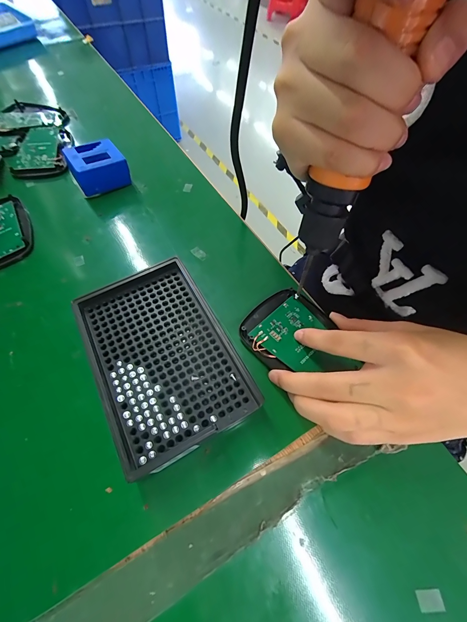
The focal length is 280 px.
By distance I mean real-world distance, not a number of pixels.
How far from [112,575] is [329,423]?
0.478ft

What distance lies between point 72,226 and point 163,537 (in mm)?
278

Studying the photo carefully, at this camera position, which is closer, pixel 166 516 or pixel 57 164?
pixel 166 516

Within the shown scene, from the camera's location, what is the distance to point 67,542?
15.8cm

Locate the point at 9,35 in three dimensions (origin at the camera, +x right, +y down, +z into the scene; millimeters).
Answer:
(-398, -489, 493)

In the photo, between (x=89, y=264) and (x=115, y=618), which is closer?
(x=115, y=618)

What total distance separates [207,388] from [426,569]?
15.3 centimetres

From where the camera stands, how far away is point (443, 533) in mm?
157

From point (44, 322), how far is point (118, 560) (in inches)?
6.95

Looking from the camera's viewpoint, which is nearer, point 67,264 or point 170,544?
point 170,544

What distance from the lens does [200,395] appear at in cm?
18.5

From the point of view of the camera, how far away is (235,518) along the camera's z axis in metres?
0.162

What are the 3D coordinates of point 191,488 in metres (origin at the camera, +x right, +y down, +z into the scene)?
(-0.026, 0.110, 0.172)

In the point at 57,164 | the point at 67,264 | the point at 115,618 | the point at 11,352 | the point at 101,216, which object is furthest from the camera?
the point at 57,164

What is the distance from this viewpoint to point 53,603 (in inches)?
5.74

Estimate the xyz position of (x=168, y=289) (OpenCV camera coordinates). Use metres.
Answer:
(-0.053, -0.018, 0.227)

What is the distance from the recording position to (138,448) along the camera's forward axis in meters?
0.170

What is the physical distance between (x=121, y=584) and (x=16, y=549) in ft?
0.214

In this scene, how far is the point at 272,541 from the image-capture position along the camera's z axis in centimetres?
15.6

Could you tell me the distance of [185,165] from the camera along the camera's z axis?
332 millimetres

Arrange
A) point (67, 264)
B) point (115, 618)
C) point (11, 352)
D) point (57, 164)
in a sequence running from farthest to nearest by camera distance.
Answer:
1. point (57, 164)
2. point (67, 264)
3. point (11, 352)
4. point (115, 618)

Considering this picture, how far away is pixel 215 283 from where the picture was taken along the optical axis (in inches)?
9.76

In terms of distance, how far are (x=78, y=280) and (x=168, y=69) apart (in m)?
1.636
